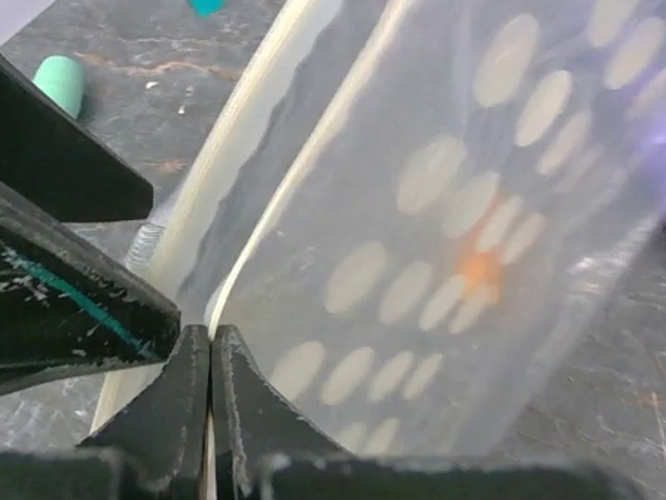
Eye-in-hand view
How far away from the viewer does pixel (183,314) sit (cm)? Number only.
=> 14.9
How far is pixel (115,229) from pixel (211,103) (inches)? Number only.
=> 5.3
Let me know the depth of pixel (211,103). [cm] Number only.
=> 51.9
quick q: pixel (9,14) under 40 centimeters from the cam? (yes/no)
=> no
